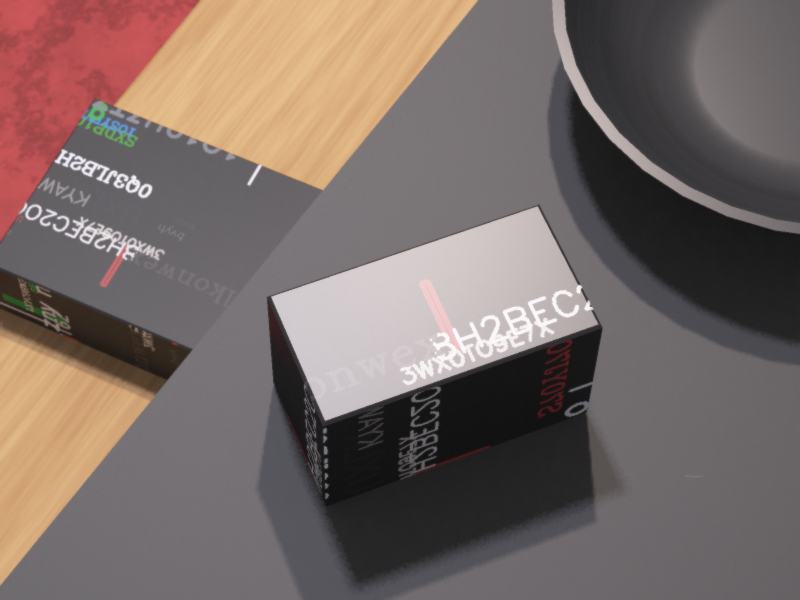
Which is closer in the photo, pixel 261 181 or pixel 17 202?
pixel 261 181

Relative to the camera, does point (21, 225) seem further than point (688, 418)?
Yes

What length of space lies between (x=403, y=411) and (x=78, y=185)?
1.515 ft

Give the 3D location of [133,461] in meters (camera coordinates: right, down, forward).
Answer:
(-0.062, 0.038, 0.525)

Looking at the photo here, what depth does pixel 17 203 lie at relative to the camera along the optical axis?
196.6 centimetres

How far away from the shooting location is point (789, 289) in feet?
1.808

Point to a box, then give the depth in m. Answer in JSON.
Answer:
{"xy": [433, 353], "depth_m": 0.492}

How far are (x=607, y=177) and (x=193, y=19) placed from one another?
48.5 centimetres

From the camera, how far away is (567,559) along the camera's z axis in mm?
514

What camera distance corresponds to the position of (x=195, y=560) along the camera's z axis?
0.513m

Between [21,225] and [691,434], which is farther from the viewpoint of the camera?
[21,225]

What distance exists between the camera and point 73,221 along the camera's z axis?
3.020ft

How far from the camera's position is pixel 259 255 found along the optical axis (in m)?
0.913

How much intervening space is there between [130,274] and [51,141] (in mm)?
1117

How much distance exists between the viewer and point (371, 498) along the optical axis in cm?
52.1

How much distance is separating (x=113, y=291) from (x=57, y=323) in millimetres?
37

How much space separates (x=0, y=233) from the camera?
1950 millimetres

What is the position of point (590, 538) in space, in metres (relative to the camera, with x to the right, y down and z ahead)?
(0.044, 0.055, 0.517)
